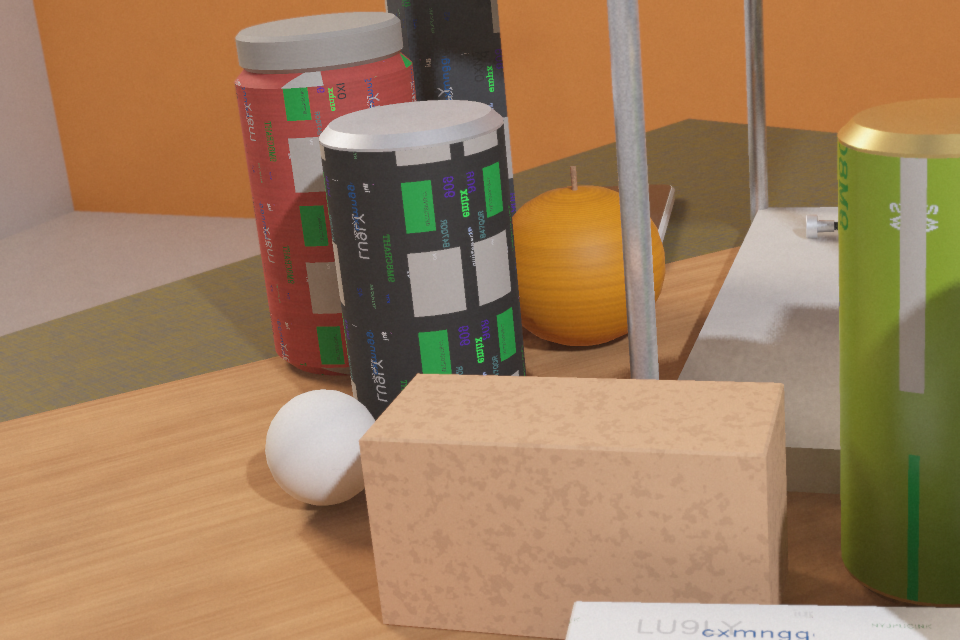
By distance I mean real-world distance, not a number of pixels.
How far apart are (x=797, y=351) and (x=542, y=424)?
0.606ft

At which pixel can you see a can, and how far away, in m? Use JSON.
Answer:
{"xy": [422, 244], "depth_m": 0.472}

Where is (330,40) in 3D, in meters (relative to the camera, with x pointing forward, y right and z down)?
(0.547, -0.059, -0.111)

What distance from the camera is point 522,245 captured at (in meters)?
0.576

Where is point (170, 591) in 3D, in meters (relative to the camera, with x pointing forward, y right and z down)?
(0.433, -0.097, 0.085)

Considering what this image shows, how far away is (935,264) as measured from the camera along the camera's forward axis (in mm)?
345

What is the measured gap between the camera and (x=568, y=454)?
1.196 feet

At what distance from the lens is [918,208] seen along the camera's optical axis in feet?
1.122

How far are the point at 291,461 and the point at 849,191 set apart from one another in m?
0.205

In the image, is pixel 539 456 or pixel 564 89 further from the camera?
pixel 564 89

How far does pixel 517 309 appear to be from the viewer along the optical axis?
1.659 ft

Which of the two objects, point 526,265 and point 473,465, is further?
point 526,265

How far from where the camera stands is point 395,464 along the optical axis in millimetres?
381

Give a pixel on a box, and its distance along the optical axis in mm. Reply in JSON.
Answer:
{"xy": [573, 498], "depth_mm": 369}

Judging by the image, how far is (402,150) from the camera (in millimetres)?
462

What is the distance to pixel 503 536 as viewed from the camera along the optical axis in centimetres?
37.9

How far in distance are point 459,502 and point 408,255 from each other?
12.0 cm

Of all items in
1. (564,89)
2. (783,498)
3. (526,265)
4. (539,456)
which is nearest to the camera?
(539,456)

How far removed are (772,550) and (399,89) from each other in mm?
278
